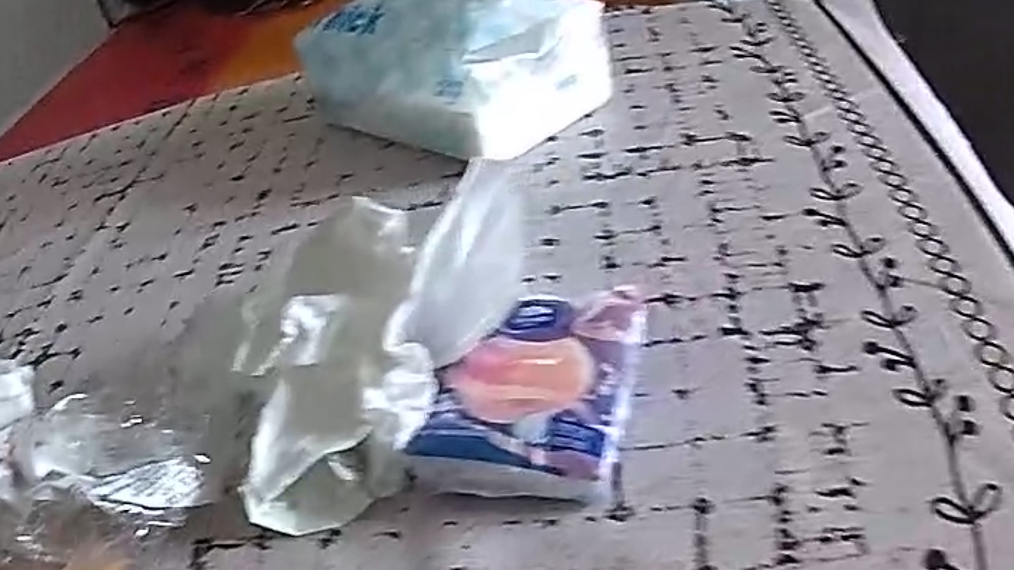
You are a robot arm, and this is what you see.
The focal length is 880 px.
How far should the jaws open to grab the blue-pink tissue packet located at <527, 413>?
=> Close to 5.3 cm.
